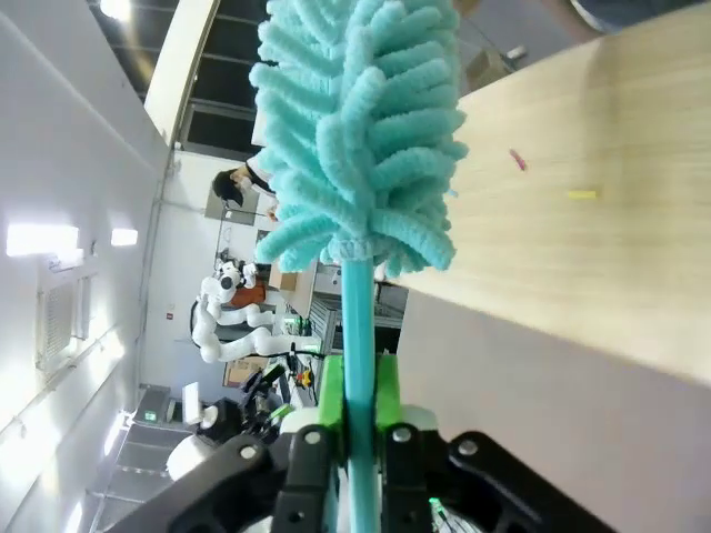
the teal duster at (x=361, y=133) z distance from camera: 4.1 inches.
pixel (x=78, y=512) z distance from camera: 102.5 inches.
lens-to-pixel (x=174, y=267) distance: 217.0 inches.
